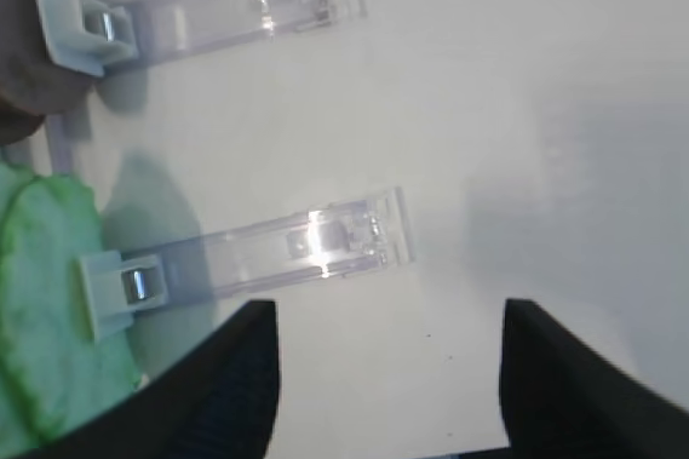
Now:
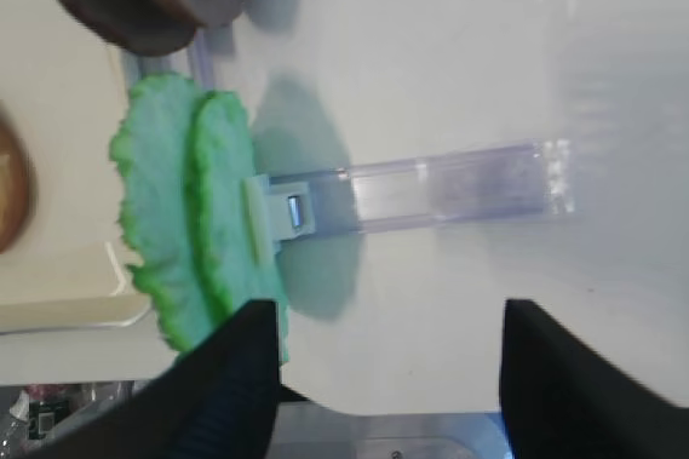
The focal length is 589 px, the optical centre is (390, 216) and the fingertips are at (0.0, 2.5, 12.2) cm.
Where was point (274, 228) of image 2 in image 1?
[99, 303]
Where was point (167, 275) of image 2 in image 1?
out of view
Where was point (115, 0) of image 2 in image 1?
out of view
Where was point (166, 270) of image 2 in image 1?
out of view
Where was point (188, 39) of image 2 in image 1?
[33, 128]
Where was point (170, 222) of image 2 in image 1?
out of view
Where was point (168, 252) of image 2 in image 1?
out of view
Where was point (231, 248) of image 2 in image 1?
[39, 328]
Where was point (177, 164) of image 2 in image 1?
out of view
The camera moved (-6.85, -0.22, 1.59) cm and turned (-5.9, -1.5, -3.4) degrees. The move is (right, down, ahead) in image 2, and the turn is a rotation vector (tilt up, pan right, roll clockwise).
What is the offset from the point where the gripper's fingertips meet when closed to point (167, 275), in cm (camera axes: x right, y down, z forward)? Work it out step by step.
Match in image 1: out of view, so can't triangulate
Depth ≈ 17.9 cm
Right of the camera = (x - centre x) × depth / focal length = (167 - 390) × 17.9 / 589 = -6.8 cm
Down from the camera = (y - centre y) × depth / focal length = (275 - 216) × 17.9 / 589 = 1.8 cm
Offset = (right, down, depth) - fingertips = (-6.8, 1.8, 17.9) - (0.0, 2.5, 12.2) = (-6.8, -0.7, 5.7) cm
Is that point where the fingertips would close? no
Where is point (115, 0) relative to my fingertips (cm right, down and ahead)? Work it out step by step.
Match in image 1: out of view, so can't triangulate
Depth ≈ 22.6 cm
Right of the camera ≈ -10.4 cm
Down from the camera ≈ -8.2 cm
Offset = (right, down, depth) - fingertips = (-10.4, -8.2, 22.6) - (0.0, 2.5, 12.2) = (-10.4, -10.7, 10.4) cm
Is that point where the fingertips would close? no
